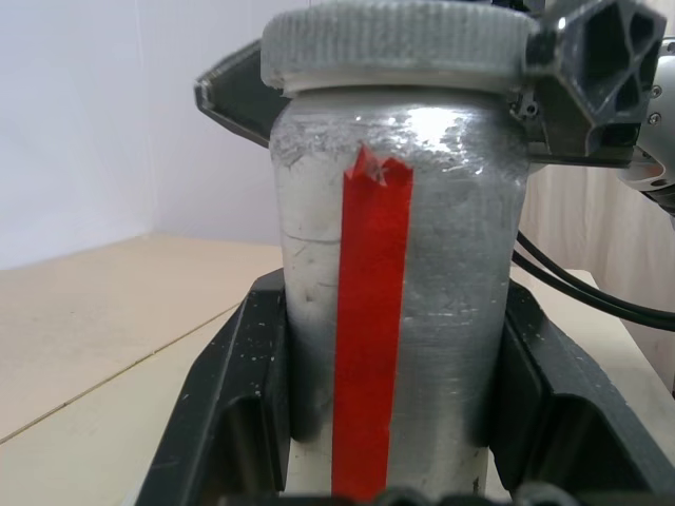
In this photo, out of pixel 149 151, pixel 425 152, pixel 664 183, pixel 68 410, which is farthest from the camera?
pixel 149 151

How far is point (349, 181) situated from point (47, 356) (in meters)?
0.38

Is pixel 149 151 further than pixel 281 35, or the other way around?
pixel 149 151

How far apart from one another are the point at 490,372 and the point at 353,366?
0.02 m

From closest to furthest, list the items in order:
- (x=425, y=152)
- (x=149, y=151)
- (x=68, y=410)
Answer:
(x=425, y=152) < (x=68, y=410) < (x=149, y=151)

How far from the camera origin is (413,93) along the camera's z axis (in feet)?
0.19

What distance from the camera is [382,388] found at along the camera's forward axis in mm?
63

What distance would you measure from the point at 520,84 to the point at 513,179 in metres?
0.01

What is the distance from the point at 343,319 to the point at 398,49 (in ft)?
0.12

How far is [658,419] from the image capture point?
26.3cm

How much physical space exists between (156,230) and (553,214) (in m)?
0.82

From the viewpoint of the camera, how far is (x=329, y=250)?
61 mm

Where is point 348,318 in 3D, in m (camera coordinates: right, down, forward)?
(0.002, 0.009, 0.061)

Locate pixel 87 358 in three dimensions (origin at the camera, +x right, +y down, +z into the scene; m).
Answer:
(-0.207, 0.086, 0.340)

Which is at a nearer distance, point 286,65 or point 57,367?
point 286,65

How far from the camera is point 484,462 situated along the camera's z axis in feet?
0.25

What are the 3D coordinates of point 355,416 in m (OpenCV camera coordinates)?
(0.003, 0.025, 0.065)

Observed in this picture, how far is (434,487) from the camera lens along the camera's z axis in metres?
0.07

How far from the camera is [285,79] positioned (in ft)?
0.20

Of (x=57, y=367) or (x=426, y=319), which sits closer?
(x=426, y=319)

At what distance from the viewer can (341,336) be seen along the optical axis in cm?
6.2

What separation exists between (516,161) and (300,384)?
1.98 inches

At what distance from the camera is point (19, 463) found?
23.1 centimetres
